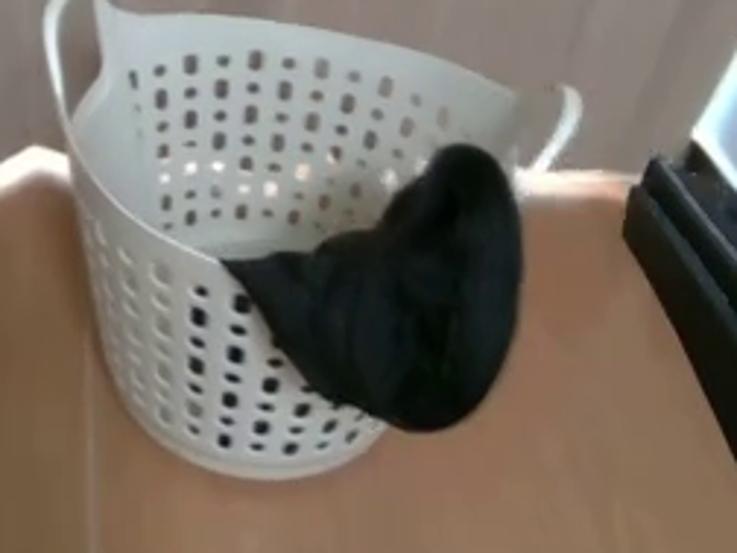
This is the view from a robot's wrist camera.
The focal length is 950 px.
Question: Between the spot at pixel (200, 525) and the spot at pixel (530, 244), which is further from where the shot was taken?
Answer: The spot at pixel (530, 244)

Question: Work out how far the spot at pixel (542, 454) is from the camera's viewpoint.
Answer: Around 41.2 in

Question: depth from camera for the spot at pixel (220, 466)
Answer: Around 35.4 in

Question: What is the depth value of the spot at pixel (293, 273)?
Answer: Around 26.5 in

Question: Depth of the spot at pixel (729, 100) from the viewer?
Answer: Around 52.6 in

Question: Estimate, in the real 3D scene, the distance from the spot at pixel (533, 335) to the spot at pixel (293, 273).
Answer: Around 22.5 in

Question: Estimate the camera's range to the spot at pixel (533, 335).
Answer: Around 46.6 in

